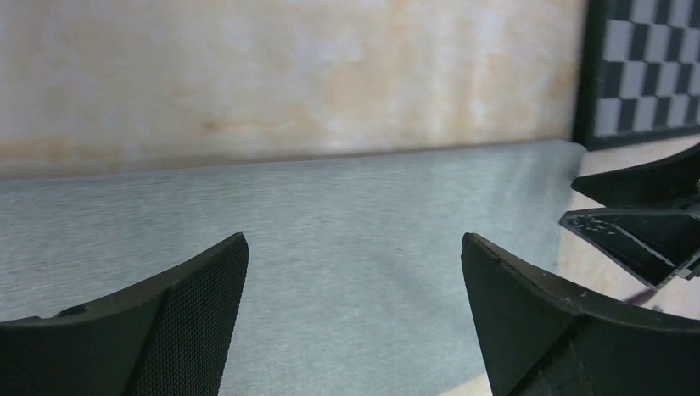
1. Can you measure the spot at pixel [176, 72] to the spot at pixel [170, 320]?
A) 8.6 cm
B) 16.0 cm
B) 16.0 cm
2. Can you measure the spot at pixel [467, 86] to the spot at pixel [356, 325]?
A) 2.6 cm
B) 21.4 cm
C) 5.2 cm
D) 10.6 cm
B) 21.4 cm
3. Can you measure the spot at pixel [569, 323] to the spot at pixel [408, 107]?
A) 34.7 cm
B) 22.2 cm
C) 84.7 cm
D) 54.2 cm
B) 22.2 cm
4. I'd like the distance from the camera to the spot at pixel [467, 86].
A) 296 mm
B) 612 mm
A) 296 mm
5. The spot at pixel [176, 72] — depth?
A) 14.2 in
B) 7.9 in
B) 7.9 in
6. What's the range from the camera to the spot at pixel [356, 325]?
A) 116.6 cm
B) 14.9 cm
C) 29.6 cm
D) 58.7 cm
C) 29.6 cm
